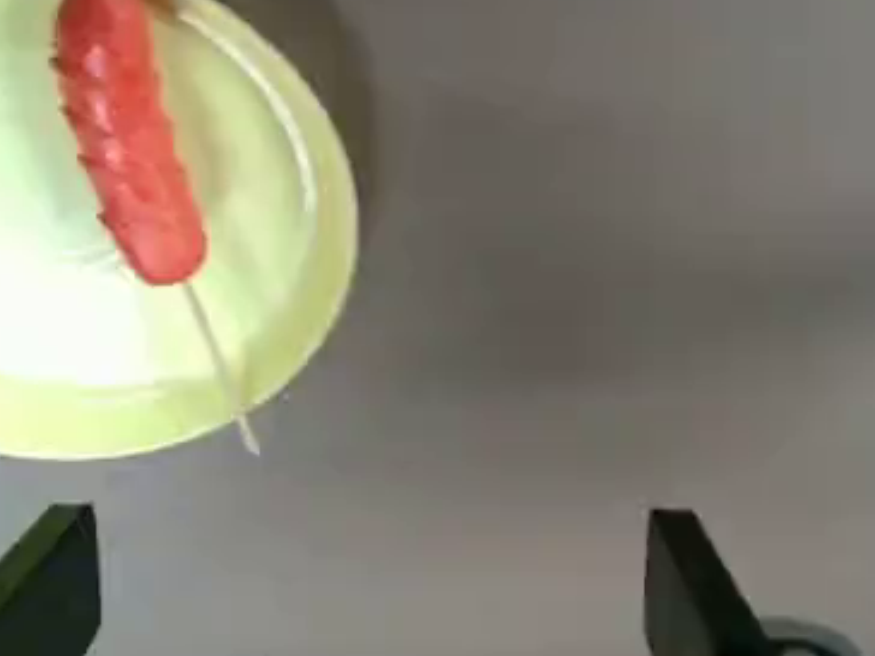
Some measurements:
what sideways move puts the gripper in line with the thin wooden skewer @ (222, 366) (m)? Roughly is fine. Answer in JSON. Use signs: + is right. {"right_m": -0.07}
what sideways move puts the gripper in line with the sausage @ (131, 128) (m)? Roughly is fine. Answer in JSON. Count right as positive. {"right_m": -0.07}
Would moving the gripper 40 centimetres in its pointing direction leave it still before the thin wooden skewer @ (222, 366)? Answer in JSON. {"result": false}
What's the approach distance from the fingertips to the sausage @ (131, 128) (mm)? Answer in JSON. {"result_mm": 106}
